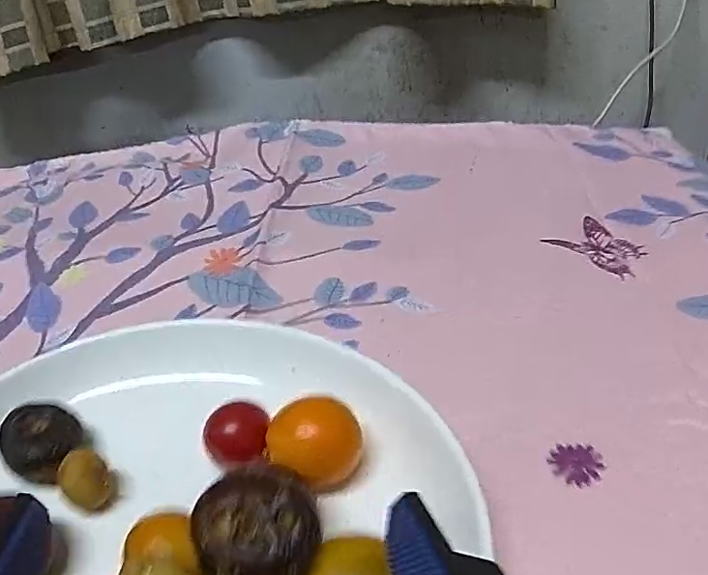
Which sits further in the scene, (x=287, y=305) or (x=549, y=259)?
(x=549, y=259)

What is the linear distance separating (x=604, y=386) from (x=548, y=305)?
0.072 metres

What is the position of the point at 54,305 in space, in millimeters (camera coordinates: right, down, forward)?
(-201, 10, 367)

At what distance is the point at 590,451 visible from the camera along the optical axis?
0.824 ft

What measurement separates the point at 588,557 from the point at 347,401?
12.6cm

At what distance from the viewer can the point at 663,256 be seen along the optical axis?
37.8 centimetres

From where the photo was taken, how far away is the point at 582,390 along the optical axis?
28.3cm

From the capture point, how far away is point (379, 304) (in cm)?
35.3

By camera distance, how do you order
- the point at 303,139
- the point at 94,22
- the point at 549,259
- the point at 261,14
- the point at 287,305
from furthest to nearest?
1. the point at 261,14
2. the point at 94,22
3. the point at 303,139
4. the point at 549,259
5. the point at 287,305

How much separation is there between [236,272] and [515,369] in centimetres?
18.8

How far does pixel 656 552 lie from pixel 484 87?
91.6 centimetres

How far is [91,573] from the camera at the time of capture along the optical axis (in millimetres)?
202

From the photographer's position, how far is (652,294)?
1.133 feet

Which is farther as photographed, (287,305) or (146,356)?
(287,305)

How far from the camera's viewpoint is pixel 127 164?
560 millimetres

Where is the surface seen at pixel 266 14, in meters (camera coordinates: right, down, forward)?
(-0.116, -0.424, 0.849)

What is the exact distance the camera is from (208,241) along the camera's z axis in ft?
1.357

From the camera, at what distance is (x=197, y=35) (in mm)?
941

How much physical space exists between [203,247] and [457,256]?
174mm

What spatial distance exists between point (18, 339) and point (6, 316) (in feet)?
0.115

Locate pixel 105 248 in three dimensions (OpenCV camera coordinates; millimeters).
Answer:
(-181, -31, 413)

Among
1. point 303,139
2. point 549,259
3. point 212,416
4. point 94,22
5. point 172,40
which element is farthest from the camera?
point 172,40

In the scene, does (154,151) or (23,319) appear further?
(154,151)
